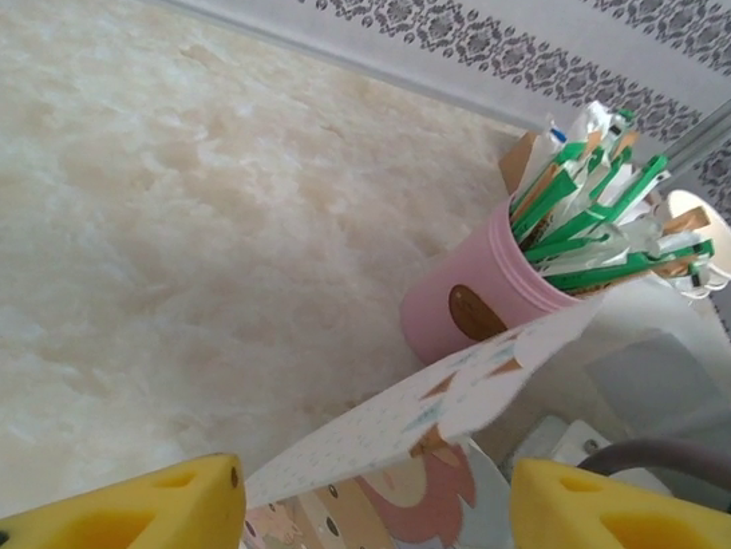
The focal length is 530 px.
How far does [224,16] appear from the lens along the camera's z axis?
607 millimetres

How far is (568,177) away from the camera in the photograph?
0.302 m

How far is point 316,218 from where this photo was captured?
1.658 ft

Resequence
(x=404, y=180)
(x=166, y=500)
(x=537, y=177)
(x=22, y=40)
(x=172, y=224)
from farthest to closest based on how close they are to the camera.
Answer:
(x=404, y=180) → (x=22, y=40) → (x=172, y=224) → (x=537, y=177) → (x=166, y=500)

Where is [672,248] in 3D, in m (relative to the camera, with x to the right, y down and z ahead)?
(0.208, -0.018, 0.352)

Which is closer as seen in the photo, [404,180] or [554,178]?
[554,178]

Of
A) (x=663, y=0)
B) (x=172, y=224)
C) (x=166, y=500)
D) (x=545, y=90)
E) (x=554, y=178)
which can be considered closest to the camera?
(x=166, y=500)

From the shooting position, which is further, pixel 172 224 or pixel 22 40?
pixel 22 40

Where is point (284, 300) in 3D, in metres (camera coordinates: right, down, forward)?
(-0.068, 0.022, 0.444)

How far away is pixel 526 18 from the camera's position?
2.192 ft

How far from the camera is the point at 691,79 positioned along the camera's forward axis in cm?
78.1

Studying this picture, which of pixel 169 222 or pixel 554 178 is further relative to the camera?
pixel 169 222

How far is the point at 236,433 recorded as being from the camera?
1.214 ft

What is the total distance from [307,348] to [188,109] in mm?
260

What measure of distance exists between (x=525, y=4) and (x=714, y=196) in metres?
0.473

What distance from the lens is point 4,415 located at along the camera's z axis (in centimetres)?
31.6

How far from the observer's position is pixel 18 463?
30.6 centimetres

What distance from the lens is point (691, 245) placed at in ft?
1.139

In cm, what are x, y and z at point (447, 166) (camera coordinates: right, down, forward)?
(10.0, -13.0, 63.9)

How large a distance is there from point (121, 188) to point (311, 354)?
205 millimetres

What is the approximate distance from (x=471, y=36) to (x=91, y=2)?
0.437 meters

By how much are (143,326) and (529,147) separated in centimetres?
48.9

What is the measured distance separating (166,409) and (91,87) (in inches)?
11.75
